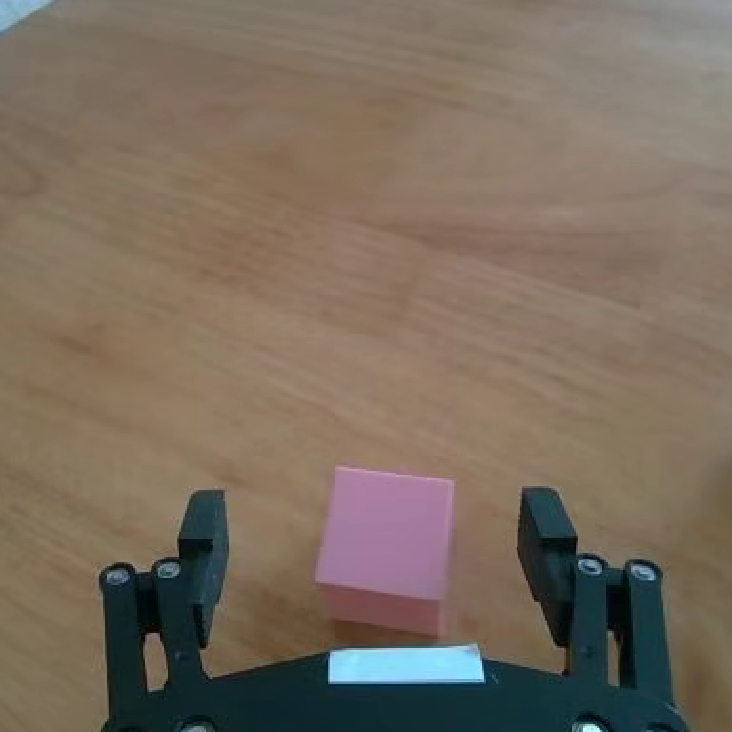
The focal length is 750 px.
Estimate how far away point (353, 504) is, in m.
0.186
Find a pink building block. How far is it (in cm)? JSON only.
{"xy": [387, 536], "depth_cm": 17.9}
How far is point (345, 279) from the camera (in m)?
0.270
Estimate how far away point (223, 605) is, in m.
0.205
